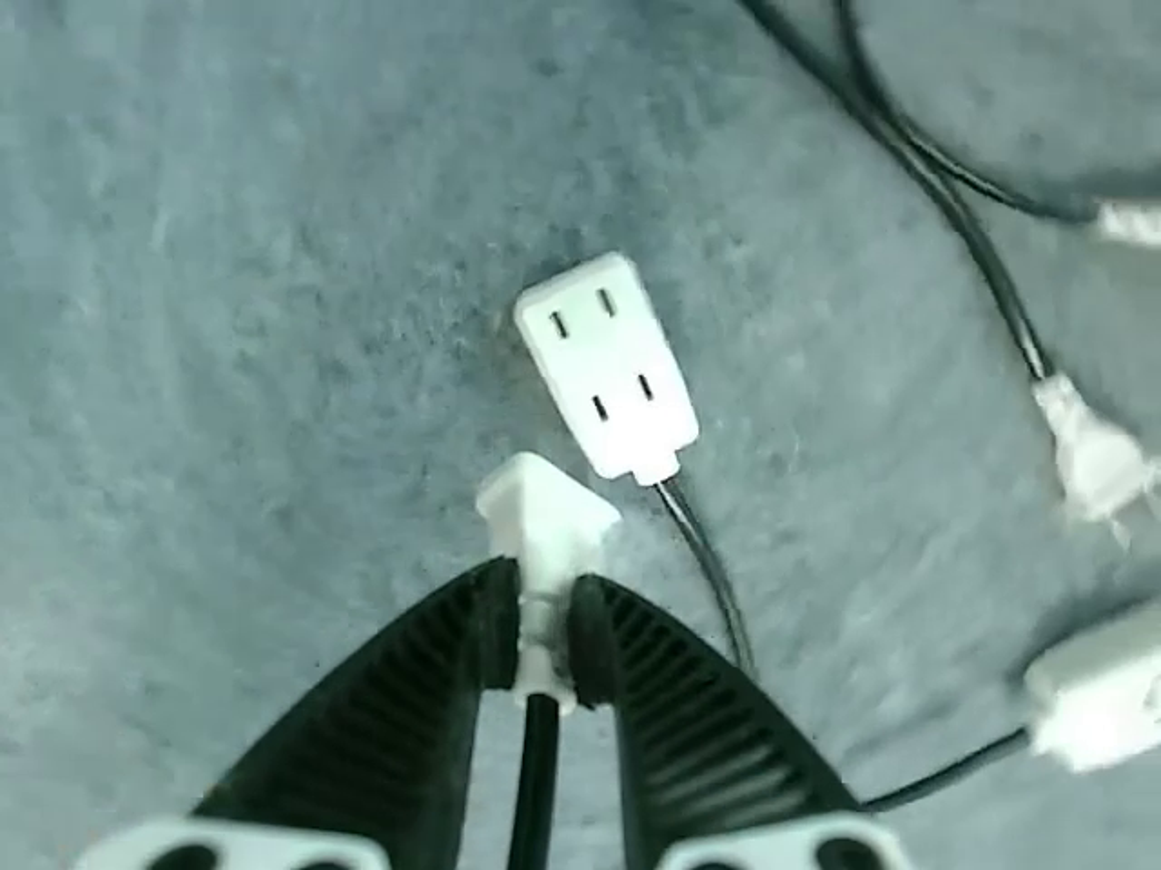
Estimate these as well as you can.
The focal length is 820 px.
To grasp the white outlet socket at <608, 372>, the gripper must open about 3.0 cm.
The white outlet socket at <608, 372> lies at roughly 19.0 cm from the camera.
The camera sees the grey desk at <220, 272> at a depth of 19.5 cm.
